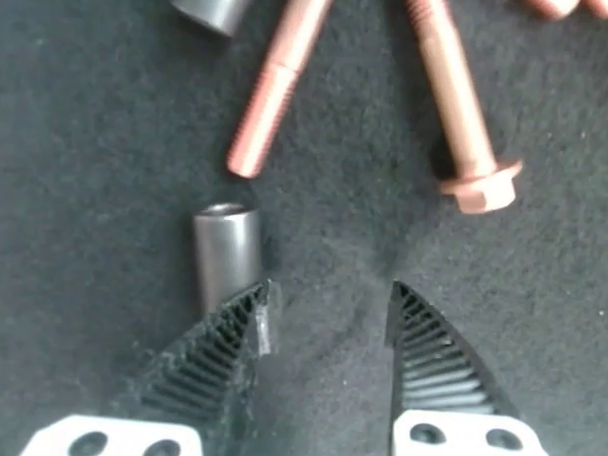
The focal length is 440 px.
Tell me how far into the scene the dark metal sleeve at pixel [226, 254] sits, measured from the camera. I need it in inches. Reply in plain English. The dark metal sleeve at pixel [226, 254] has a depth from the camera of 4.7 inches.
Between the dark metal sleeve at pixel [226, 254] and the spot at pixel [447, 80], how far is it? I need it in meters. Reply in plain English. A straight line from the spot at pixel [447, 80] to the dark metal sleeve at pixel [226, 254] would be 0.073 meters long.
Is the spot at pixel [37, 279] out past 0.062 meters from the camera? Yes.
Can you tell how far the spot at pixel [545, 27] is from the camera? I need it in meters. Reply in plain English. The camera is separated from the spot at pixel [545, 27] by 0.115 meters.
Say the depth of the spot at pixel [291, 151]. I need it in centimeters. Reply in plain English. From the viewpoint of this photo, the spot at pixel [291, 151] is 12.3 centimeters away.
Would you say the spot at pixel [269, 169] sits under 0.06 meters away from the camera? No.
